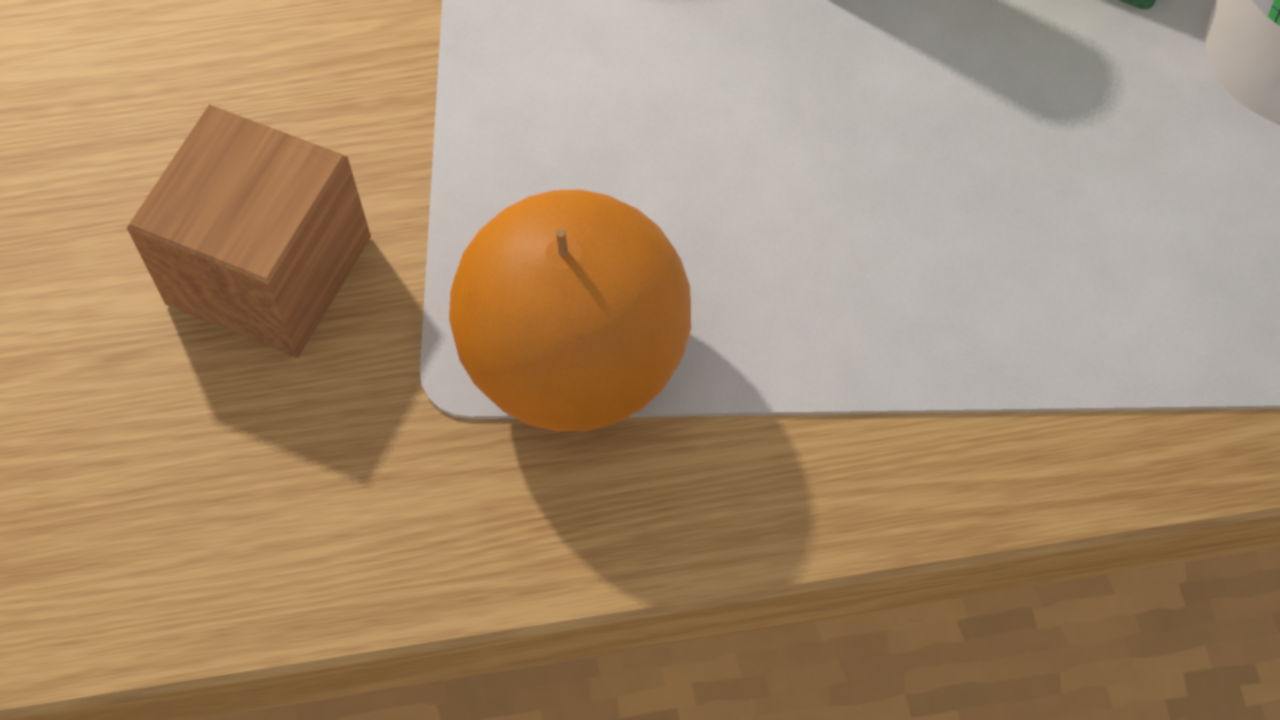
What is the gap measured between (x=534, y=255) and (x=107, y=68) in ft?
0.625

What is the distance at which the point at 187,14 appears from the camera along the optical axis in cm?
62.4

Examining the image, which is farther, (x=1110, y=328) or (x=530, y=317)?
(x=1110, y=328)

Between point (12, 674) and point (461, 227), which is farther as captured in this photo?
point (461, 227)

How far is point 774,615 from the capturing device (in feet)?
1.770

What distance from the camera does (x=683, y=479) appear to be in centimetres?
54.2

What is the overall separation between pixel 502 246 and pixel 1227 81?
0.778ft

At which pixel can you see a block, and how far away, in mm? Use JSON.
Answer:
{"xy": [252, 230], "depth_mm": 531}

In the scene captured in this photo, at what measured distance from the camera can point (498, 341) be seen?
50.5 cm

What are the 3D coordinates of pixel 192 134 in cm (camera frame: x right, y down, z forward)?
(-12.6, -6.4, 54.7)

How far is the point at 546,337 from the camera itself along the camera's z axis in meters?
0.500

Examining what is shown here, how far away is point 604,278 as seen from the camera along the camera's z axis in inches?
19.76

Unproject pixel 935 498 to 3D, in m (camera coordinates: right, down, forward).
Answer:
(0.082, 0.038, 0.537)

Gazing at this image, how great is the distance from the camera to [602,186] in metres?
0.586

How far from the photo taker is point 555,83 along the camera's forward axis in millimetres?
604

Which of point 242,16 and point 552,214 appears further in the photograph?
point 242,16

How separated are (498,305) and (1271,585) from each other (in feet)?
2.678

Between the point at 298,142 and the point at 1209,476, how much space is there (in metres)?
0.270
